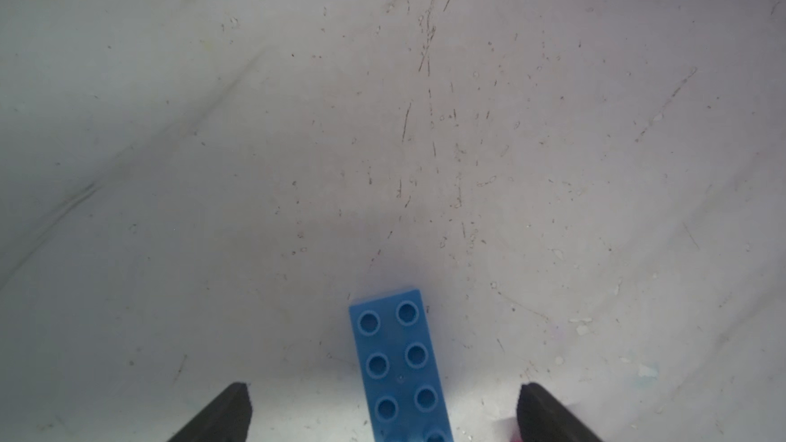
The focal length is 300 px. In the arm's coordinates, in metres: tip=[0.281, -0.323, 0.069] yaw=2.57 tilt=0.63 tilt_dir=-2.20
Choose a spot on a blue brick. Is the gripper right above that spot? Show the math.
Blue brick: at (401, 379)
Going straight down, the gripper lands at: (385, 374)
Offset right in the image ~ 0.007 m
Offset up in the image ~ -0.002 m
Image right, in the arm's axes = (cos(yaw), sin(yaw)) = (cos(2.57), sin(2.57)) = (-0.841, 0.541)
Image up, in the arm's axes = (-sin(yaw), cos(yaw)) = (-0.541, -0.841)
Move = offset right * image right + offset up * image up = 0.007 * (-0.841, 0.541) + (-0.002) * (-0.541, -0.841) = (-0.005, 0.005) m
Target = tip + move = (0.281, -0.323) + (-0.005, 0.005) = (0.276, -0.318) m
Distance to move = sqrt((-0.005)**2 + 0.005**2) = 0.007 m
Lined up (within 0.02 m)? 0.007 < 0.02, so yes
